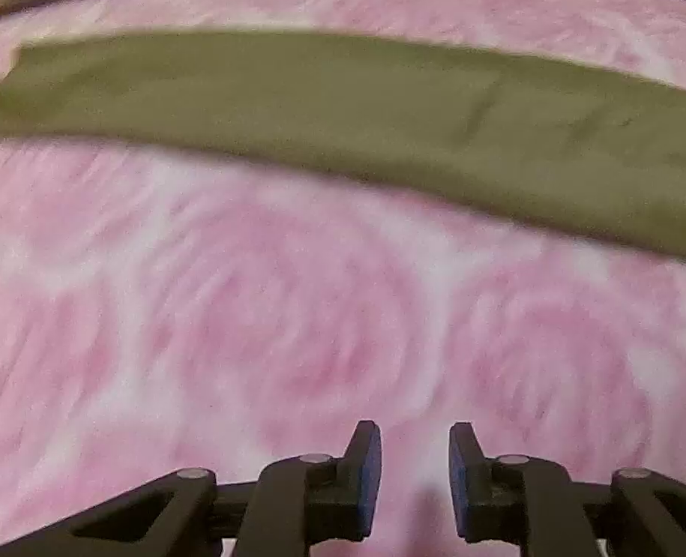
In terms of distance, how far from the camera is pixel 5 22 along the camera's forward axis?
1.293 feet

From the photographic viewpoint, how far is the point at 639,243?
0.861 ft

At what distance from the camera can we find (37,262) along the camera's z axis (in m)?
0.246

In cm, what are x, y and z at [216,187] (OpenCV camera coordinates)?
(-6.3, -4.5, 27.5)

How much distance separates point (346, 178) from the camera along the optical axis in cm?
28.1

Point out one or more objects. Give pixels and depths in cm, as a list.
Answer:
- long olive-green garment (467, 121): 31.1 cm
- pink rose bedspread (205, 308): 23.2 cm

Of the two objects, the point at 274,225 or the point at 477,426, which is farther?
the point at 274,225

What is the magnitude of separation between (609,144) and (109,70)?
1.049 feet

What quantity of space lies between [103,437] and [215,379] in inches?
1.97

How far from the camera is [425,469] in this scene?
19.3cm

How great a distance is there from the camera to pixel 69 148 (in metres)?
0.294

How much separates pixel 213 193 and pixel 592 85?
0.256 metres

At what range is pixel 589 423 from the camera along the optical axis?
0.672ft

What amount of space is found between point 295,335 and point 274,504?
0.142 m

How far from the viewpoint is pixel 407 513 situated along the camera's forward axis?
0.602 feet

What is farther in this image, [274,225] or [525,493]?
[274,225]

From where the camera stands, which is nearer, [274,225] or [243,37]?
[274,225]

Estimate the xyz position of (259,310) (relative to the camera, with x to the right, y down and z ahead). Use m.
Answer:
(-0.034, 0.013, 0.233)
